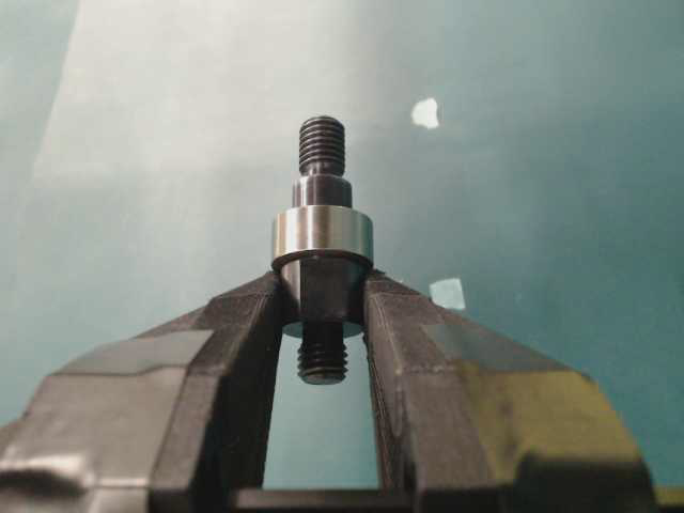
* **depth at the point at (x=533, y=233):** 236 mm
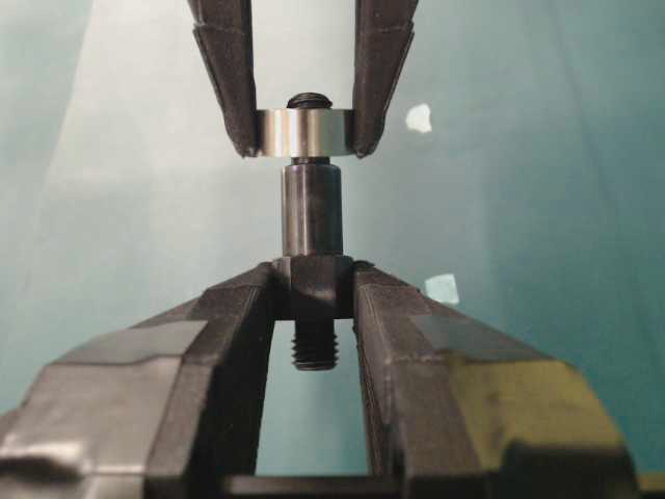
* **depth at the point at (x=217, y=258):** 260 mm
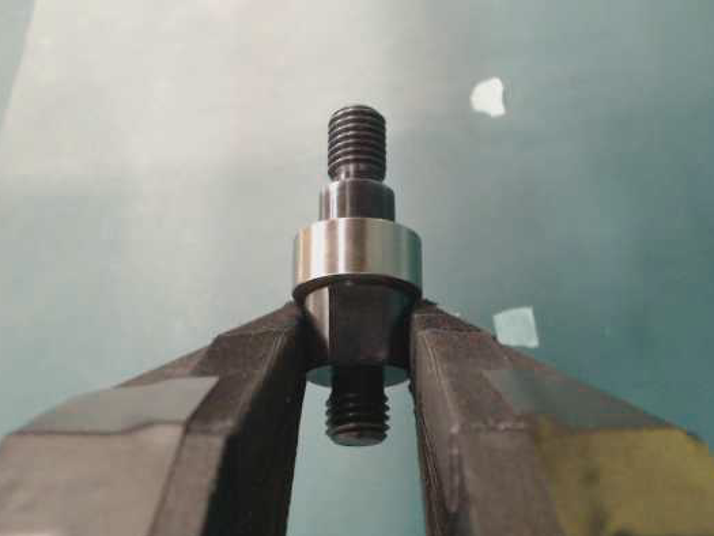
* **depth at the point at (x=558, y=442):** 78 mm
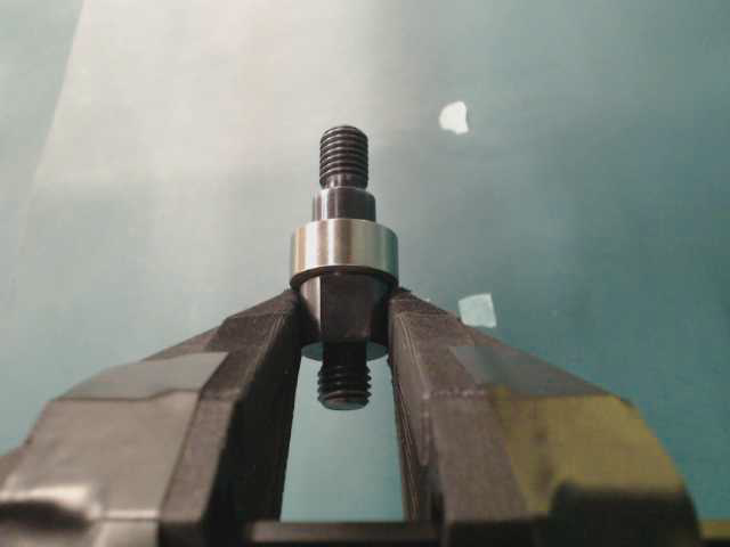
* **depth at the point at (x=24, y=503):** 65 mm
